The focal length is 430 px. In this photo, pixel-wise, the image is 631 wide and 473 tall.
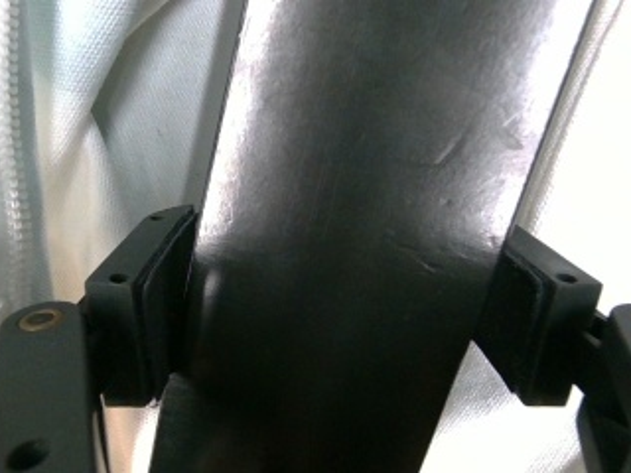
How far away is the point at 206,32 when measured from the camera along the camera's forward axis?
118 mm

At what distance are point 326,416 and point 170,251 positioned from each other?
0.039 m

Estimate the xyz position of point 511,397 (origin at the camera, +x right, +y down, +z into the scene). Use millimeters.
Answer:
(51, 42, 114)

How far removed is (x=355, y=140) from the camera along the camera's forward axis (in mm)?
62

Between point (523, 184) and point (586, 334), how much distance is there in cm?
2.7

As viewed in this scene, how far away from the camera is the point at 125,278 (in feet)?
0.211

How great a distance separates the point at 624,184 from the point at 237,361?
89 mm

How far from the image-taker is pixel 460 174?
6.3 centimetres

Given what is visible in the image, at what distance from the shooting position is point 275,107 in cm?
6.2

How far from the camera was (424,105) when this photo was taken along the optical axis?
6.1 cm

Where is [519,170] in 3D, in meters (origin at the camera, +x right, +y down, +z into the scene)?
(0.030, -0.010, 0.063)

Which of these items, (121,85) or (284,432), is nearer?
(284,432)

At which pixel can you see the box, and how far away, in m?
(351,198), 0.064 m

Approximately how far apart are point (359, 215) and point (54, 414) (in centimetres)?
4.6

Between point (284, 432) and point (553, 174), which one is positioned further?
point (553, 174)

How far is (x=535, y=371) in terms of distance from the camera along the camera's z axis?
0.236 ft

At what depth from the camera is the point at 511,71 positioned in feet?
0.197

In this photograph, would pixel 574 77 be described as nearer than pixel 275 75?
No
